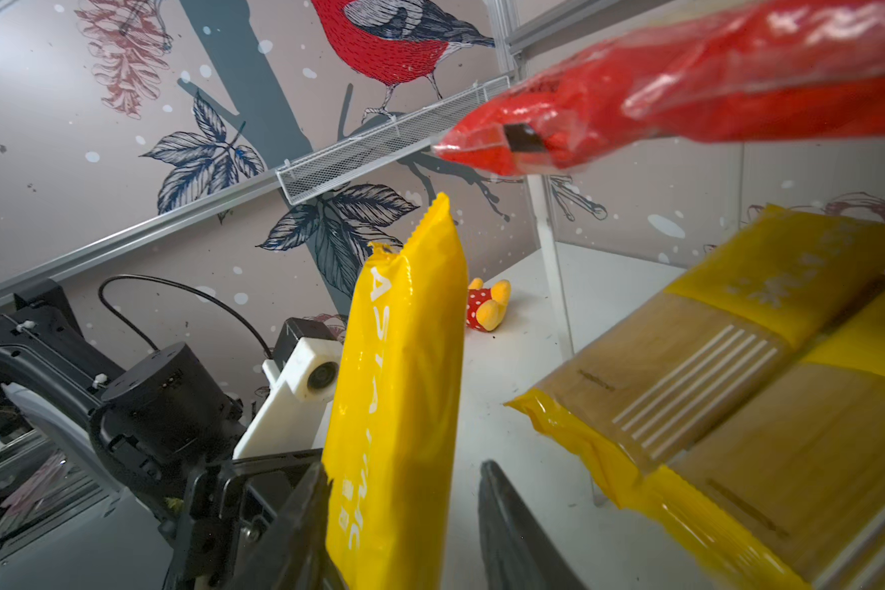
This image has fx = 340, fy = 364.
After a horizontal flip of the picture, would the yellow pack at (391, 440) sit further to the left or right than the red pack at (772, 70)? Format: JSON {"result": "right"}
Seen by the camera, which item is not farther right, the red pack at (772, 70) or the yellow pack at (391, 440)? Format: JSON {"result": "the yellow pack"}
Moving straight from the camera at a steady speed, which of the yellow pack at (391, 440) or the red pack at (772, 70) would be reached later? Format: JSON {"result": "the yellow pack"}
